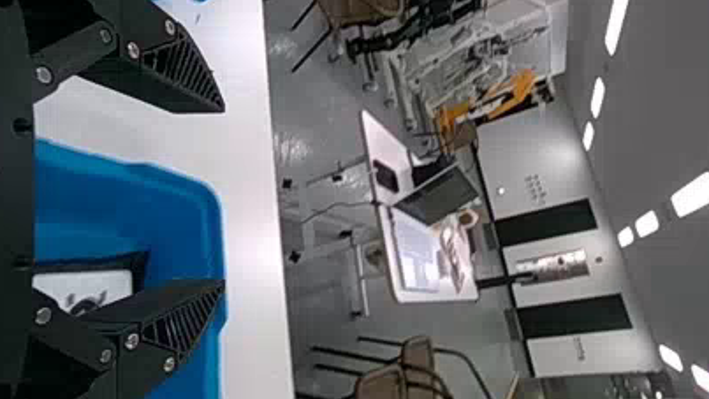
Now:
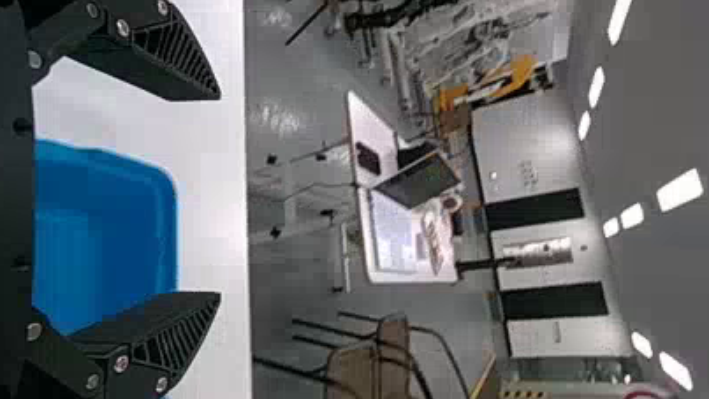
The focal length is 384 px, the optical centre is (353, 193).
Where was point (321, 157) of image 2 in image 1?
[337, 177]
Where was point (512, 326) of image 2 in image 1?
[533, 344]
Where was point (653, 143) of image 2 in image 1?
[662, 149]
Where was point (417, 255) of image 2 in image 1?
[439, 273]
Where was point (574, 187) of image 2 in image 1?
[584, 198]
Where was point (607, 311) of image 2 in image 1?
[631, 325]
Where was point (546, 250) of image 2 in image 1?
[560, 264]
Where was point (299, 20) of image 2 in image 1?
[304, 48]
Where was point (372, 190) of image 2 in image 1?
[391, 208]
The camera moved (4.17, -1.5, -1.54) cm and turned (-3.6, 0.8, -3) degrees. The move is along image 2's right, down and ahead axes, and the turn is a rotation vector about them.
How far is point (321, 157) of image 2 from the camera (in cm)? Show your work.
In image 1: (337, 177)
Lens distortion: small
Without the rotation = (337, 177) rotated by (3.6, -0.8, 3) degrees = (333, 152)
Shift in x = 333 − 321 = 12 px
Pixels from centre = 333 − 353 = -20 px
Depth = (focal length × move right − pixels from centre × move ahead) ÷ shift = (384 × 4.17 − (-20) × (-1.54)) ÷ 12 = (1601.28 − 30.8) ÷ 12 = 1570.48 ÷ 12 = 130.9 cm
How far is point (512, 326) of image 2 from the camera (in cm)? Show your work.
In image 1: (533, 344)
Lens distortion: small
Without the rotation = (533, 344) rotated by (3.6, -0.8, 3) degrees = (515, 325)
Shift in x = 515 − 512 = 3 px, too small to triangulate
Depth by eye ≈ 727.0 cm
